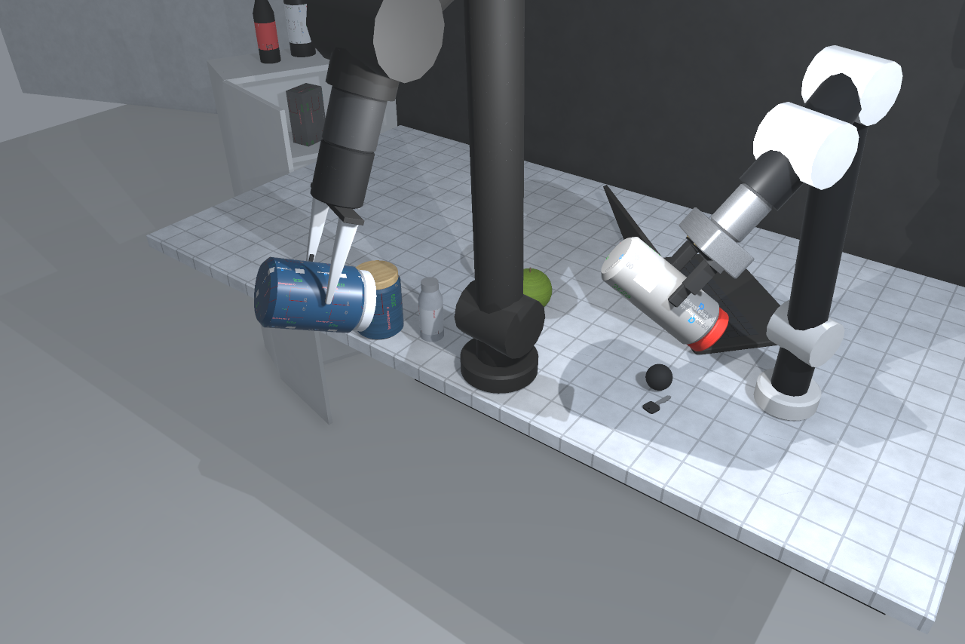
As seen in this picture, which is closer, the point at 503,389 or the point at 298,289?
the point at 298,289

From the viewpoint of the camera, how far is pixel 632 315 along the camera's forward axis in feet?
4.647

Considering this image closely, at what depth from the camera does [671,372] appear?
4.022 ft

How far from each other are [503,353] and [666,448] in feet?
0.929

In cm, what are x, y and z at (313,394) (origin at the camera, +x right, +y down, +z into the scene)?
(-56.5, 24.3, 257.1)

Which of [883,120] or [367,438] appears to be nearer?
[883,120]

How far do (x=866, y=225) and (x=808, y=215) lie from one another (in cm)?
65.1

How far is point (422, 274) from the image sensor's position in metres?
1.536

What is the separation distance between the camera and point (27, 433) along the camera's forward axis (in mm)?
2539

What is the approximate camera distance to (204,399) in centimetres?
268.0

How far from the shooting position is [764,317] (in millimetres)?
1390

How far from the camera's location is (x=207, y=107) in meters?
5.010

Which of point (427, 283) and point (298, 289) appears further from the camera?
point (427, 283)

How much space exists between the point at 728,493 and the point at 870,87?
545mm

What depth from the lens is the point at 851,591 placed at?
95.3 centimetres

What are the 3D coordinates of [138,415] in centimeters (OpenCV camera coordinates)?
(-116.9, 31.6, 261.4)

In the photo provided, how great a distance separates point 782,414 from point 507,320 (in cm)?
44.5
